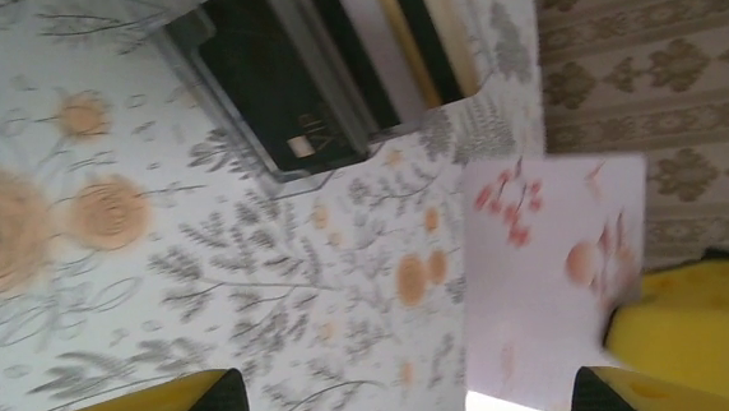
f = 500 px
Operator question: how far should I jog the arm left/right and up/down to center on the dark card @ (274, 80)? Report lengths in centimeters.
6 left and 3 up
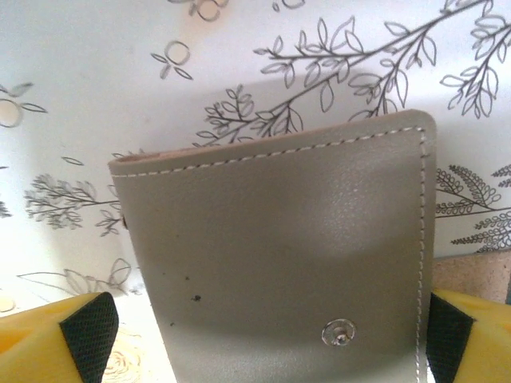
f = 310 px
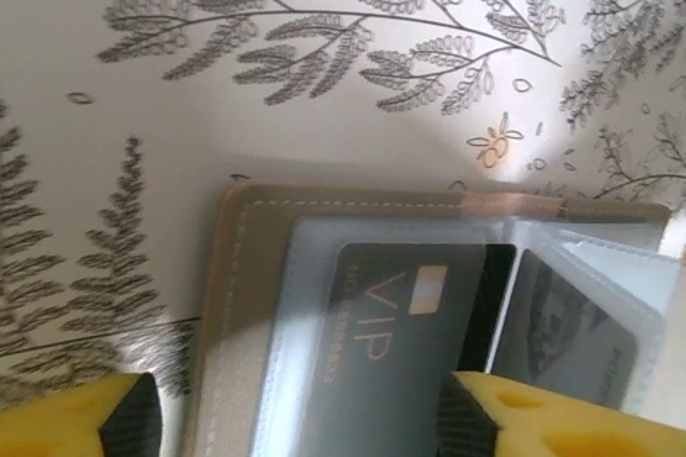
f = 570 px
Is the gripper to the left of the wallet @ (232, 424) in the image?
No.
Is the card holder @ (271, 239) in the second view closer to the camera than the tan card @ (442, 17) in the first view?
Yes.
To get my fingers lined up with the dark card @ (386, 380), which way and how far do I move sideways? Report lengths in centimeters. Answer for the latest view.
2 right
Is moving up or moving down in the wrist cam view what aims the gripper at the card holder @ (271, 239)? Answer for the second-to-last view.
up
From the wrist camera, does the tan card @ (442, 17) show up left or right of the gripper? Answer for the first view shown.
right
